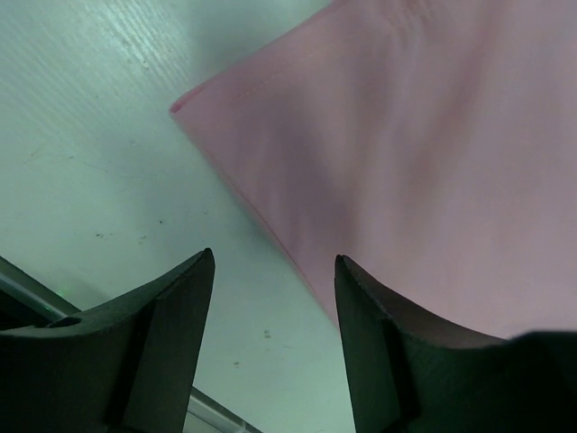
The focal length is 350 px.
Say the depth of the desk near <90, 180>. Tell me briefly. 181 millimeters or so.
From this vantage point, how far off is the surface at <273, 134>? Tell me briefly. Estimated at 177 millimeters.
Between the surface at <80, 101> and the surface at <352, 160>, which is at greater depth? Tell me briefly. The surface at <352, 160> is more distant.
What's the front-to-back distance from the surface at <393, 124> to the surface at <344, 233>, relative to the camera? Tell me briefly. Estimated 35 millimeters.
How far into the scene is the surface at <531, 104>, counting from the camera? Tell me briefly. Around 182 millimeters.
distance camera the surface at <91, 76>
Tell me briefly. That's 154 millimeters.
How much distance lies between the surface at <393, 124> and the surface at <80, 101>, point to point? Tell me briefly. Just about 151 millimeters.
